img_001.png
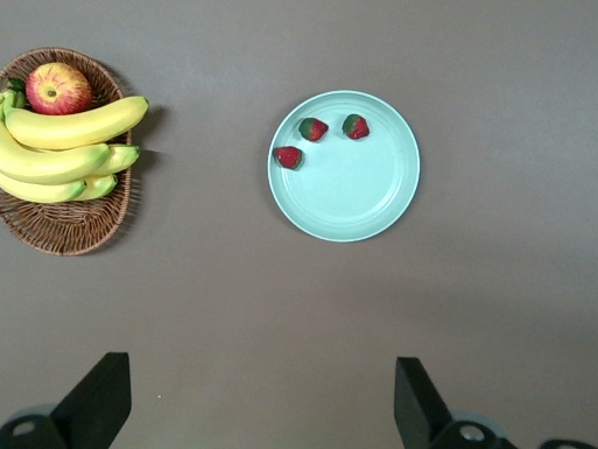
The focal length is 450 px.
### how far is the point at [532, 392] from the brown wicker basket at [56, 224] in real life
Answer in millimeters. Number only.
727

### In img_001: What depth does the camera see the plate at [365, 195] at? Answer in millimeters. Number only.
616

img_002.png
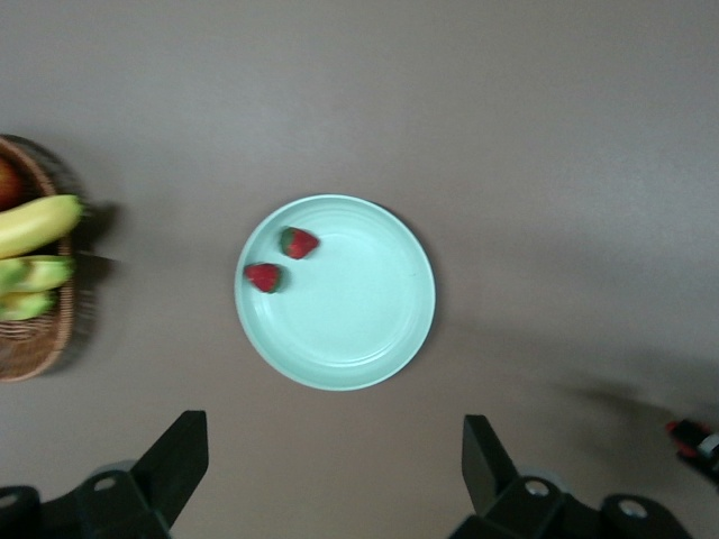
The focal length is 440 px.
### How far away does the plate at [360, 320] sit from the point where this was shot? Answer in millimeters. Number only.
451

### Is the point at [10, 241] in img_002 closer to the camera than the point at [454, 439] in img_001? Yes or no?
no

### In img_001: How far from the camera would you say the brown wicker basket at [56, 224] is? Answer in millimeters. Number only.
642

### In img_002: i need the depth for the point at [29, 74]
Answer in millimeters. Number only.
450

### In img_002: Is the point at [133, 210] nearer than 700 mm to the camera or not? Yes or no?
yes

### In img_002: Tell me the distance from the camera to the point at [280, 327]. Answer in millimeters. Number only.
463

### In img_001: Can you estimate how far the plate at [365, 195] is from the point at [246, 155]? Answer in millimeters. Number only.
172

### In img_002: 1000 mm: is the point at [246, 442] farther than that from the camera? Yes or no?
no

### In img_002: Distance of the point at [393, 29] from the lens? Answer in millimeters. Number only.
397

